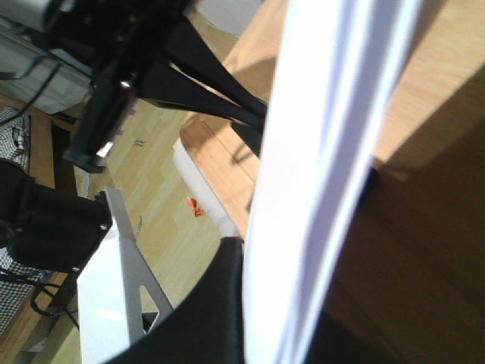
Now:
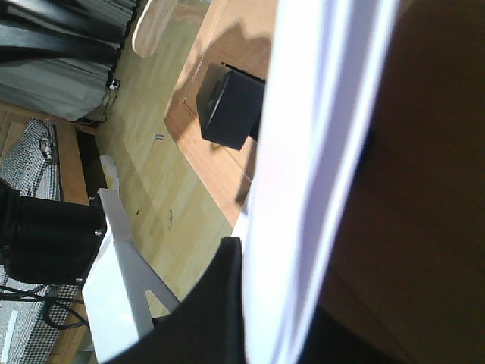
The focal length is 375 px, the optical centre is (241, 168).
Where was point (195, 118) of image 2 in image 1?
[213, 136]
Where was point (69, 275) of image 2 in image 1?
[67, 263]
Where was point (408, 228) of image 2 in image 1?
[400, 248]
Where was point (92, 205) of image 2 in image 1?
[97, 201]
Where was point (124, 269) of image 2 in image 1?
[124, 263]
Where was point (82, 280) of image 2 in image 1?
[79, 270]
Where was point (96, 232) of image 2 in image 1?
[102, 226]
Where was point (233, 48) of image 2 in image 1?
[257, 82]
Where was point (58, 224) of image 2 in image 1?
[68, 214]
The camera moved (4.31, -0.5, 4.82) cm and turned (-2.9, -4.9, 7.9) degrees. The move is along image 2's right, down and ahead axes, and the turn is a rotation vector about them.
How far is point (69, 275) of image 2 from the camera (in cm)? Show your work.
In image 1: (67, 263)
Lens distortion: small
Without the rotation = (67, 263) rotated by (2.9, 4.9, -7.9) degrees = (119, 260)
Parallax in x = 119 - 69 = 50 px
Pixels from centre = 119 - 241 = -122 px
Depth = (focal length · move right - pixels from centre · move ahead) / parallax = (375 · 4.31 - (-122) · 4.82) / 50 = (1616.25 - (-588.04)) / 50 = 2204.29 / 50 = 44.1 cm
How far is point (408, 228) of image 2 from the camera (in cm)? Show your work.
In image 1: (400, 248)
Lens distortion: small
Without the rotation = (400, 248) rotated by (2.9, 4.9, -7.9) degrees = (446, 206)
Parallax in x = 446 - 408 = 38 px
Pixels from centre = 446 - 241 = 205 px
Depth = (focal length · move right - pixels from centre · move ahead) / parallax = (375 · 4.31 - 205 · 4.82) / 38 = (1616.25 - 988.1) / 38 = 628.15 / 38 = 16.5 cm
